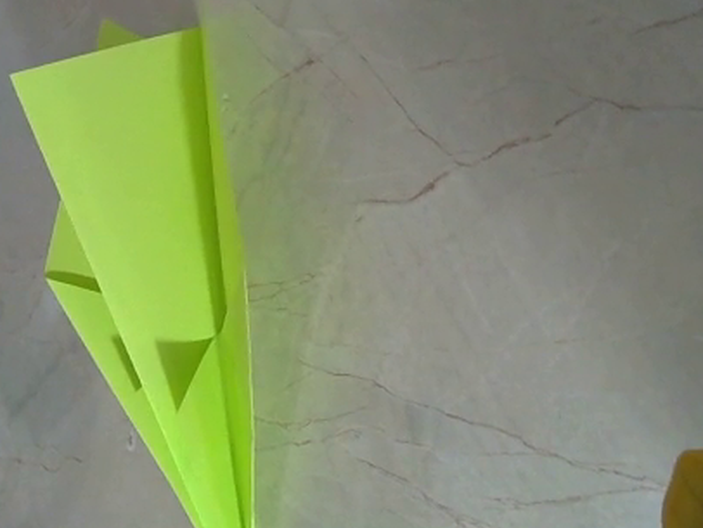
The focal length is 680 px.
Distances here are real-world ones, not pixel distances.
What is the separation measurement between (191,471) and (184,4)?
0.153 m

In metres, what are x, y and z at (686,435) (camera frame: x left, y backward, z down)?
(-0.071, -0.150, 0.036)

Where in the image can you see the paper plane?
[154, 307]

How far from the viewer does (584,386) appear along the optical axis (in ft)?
0.528

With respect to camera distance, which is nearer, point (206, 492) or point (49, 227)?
point (206, 492)

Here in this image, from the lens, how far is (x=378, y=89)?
0.185 m

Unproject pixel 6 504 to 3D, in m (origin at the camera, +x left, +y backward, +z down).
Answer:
(0.166, -0.320, 0.116)

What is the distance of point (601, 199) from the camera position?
15.5 cm

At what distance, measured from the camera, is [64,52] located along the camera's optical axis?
0.874ft

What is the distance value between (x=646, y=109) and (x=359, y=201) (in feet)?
0.252

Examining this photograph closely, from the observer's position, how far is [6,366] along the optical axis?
1.020 feet

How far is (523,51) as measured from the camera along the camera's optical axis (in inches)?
6.39

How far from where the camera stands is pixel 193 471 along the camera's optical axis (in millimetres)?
206

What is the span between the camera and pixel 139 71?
19.8cm

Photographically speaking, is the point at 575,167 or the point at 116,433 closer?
the point at 575,167

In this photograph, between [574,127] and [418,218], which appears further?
[418,218]

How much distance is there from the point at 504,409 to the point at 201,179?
11.5 cm

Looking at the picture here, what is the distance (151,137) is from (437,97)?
86 millimetres
